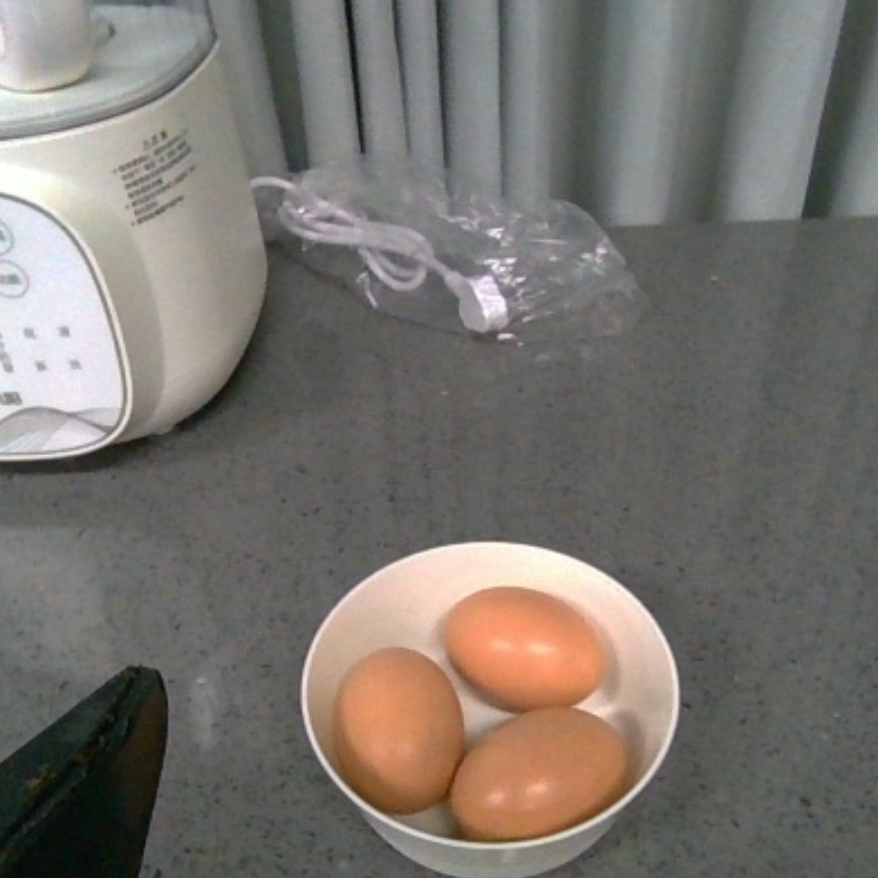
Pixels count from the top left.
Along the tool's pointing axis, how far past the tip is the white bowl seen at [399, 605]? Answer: The white bowl seen at [399, 605]: 0.180m.
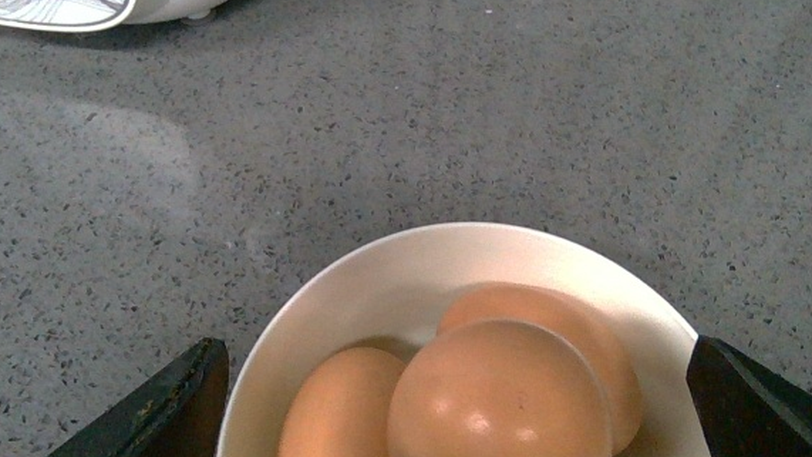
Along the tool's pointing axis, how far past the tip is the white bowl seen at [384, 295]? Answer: The white bowl seen at [384, 295]: 0.050m.
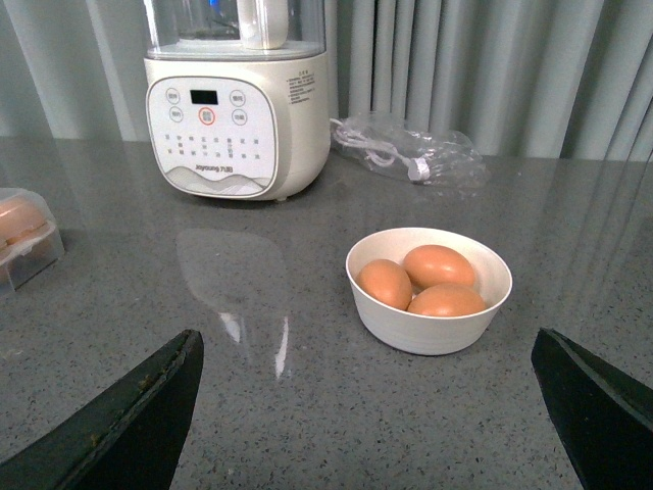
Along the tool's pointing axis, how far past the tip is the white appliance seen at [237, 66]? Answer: The white appliance seen at [237, 66]: 0.363m.
